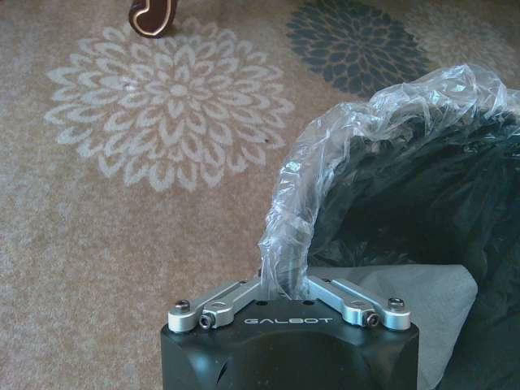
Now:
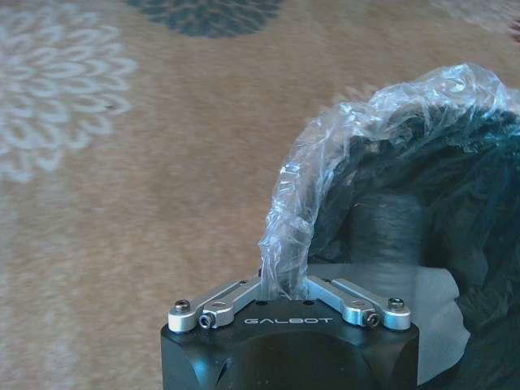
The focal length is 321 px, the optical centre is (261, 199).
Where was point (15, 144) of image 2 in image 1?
[188, 154]
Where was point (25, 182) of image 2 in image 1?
[191, 191]
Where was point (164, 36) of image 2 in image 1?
[320, 87]
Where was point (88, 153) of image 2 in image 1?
[244, 178]
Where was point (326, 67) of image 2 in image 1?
hidden
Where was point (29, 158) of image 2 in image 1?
[197, 170]
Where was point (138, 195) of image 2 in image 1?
hidden
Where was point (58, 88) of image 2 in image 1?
[229, 113]
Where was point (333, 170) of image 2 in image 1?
moved
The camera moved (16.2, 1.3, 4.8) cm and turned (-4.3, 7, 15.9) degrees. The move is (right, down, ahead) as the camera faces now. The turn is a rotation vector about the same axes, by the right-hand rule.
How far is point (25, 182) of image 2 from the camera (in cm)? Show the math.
In image 1: (191, 191)
Lens distortion: small
With the camera's turn undone = (191, 191) rotated by (4.3, -7, -15.9) degrees = (146, 192)
Disparity in x = 146 - 25 = 121 px
Pixels from centre = 146 - 261 = -115 px
Depth = (focal length * move right - pixels from centre * move ahead) / disparity = (321 * 16.2 - (-115) * 4.8) / 121 = (5200.2 - (-552)) / 121 = 5752.2 / 121 = 47.5 cm
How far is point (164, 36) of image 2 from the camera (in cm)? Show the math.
In image 1: (320, 87)
Lens distortion: small
With the camera's turn undone = (320, 87) rotated by (4.3, -7, -15.9) degrees = (245, 54)
Disparity in x = 245 - 164 = 81 px
Pixels from centre = 245 - 261 = -16 px
Depth = (focal length * move right - pixels from centre * move ahead) / disparity = (321 * 16.2 - (-16) * 4.8) / 81 = (5200.2 - (-76.8)) / 81 = 5277 / 81 = 65.1 cm
